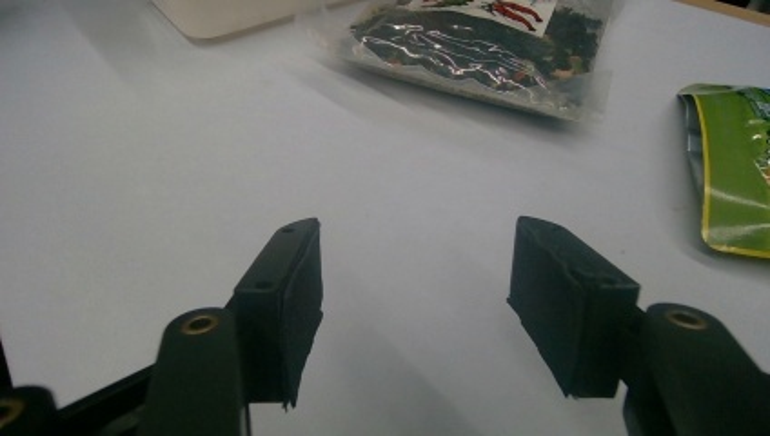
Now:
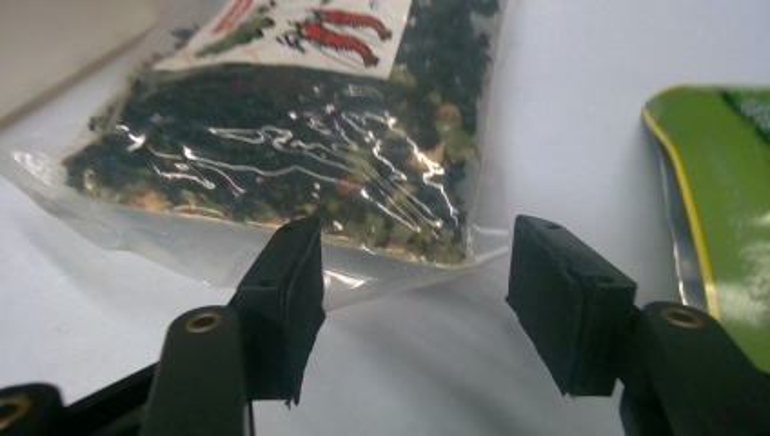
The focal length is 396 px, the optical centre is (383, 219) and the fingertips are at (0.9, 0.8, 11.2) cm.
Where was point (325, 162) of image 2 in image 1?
[510, 62]
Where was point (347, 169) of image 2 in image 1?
[521, 67]
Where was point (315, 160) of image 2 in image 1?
[504, 60]
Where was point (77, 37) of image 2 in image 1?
out of view
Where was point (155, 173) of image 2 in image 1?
[404, 53]
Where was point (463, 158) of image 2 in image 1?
[583, 78]
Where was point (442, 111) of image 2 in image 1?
[571, 57]
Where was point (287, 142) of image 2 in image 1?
[489, 49]
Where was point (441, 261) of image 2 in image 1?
[568, 115]
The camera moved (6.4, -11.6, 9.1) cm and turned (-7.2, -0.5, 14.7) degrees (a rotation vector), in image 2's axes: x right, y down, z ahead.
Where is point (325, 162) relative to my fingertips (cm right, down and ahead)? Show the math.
In image 1: (510, 62)
Lens distortion: small
With the camera's turn undone = (510, 62) rotated by (7.2, 0.5, -14.7) degrees = (469, -29)
Parallax in y = -29 - 162 = -191 px
Pixels from centre = -29 - 219 = -248 px
Depth = (focal length · move down - pixels from centre · move ahead) / parallax = (396 · (-11.6) - (-248) · 9.1) / (-191) = (-4593.6 - (-2256.8)) / (-191) = -2336.8 / (-191) = 12.2 cm
Right of the camera = (x - centre x) · depth / focal length = (325 - 383) · 12.2 / 396 = -1.8 cm
Down from the camera = (y - centre y) · depth / focal length = (162 - 219) · 12.2 / 396 = -1.8 cm
From the fingertips = (right, down, depth) - fingertips = (-1.8, -1.8, 12.2) - (0.9, 0.8, 11.2) = (-2.7, -2.6, 1.0) cm
Is that point where the fingertips would close? no
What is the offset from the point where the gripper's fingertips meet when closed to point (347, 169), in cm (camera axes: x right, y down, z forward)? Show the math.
In image 1: (521, 67)
Lens distortion: small
With the camera's turn undone = (521, 67) rotated by (7.2, 0.5, -14.7) degrees = (481, -27)
Parallax in y = -27 - 169 = -196 px
Pixels from centre = -27 - 219 = -246 px
Depth = (focal length · move down - pixels from centre · move ahead) / parallax = (396 · (-11.6) - (-246) · 9.1) / (-196) = (-4593.6 - (-2238.6)) / (-196) = -2355 / (-196) = 12.0 cm
Right of the camera = (x - centre x) · depth / focal length = (347 - 383) · 12.0 / 396 = -1.1 cm
Down from the camera = (y - centre y) · depth / focal length = (169 - 219) · 12.0 / 396 = -1.5 cm
From the fingertips = (right, down, depth) - fingertips = (-1.1, -1.5, 12.0) - (0.9, 0.8, 11.2) = (-2.0, -2.3, 0.8) cm
Is that point where the fingertips would close? no
